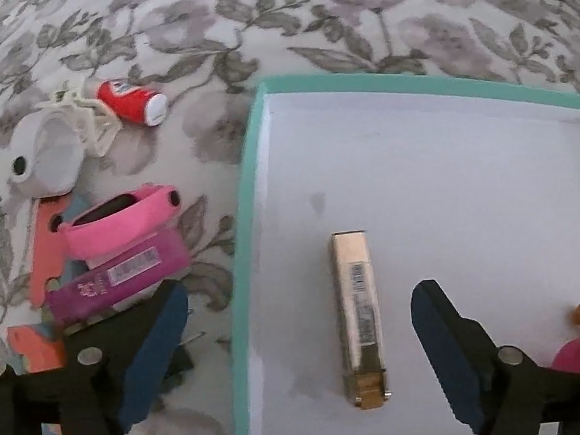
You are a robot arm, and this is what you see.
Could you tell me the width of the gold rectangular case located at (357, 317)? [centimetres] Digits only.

1.8

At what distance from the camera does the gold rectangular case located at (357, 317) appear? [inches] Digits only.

5.7

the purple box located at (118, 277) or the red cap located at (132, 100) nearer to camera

purple box

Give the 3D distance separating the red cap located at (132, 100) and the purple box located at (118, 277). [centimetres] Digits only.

11.7

